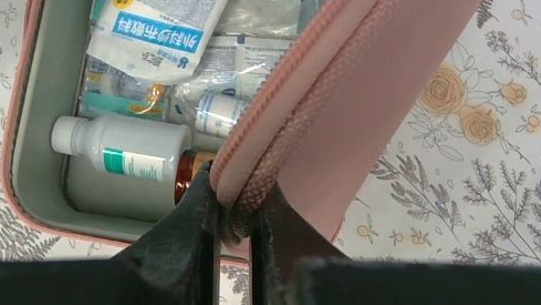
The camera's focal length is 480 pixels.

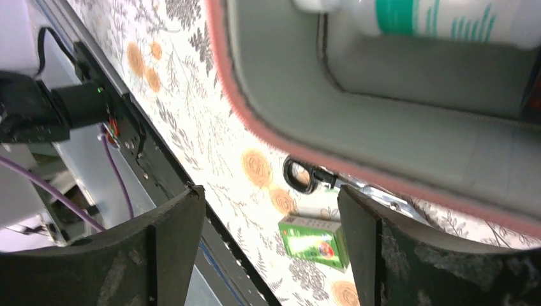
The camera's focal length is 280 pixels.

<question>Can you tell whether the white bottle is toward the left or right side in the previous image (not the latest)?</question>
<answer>left</answer>
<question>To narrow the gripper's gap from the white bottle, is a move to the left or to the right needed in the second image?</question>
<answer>right</answer>
